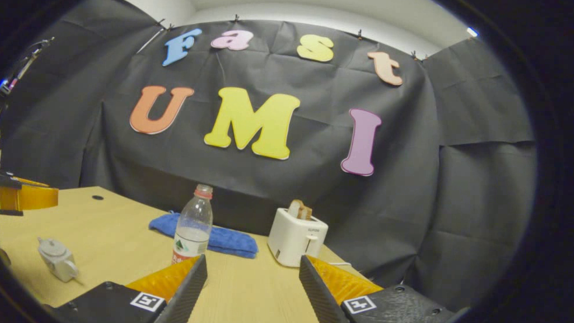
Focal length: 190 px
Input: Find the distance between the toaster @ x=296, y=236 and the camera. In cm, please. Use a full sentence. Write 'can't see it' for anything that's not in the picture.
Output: The toaster @ x=296, y=236 appears at a camera distance of 48.3 cm.
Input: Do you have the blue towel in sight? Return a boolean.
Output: true
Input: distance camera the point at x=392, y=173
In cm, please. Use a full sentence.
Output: Judging by eye, the point at x=392, y=173 is 70.3 cm from the camera.
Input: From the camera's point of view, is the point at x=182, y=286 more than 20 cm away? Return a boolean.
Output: false
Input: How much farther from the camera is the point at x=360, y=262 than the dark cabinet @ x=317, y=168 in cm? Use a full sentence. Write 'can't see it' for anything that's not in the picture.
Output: can't see it
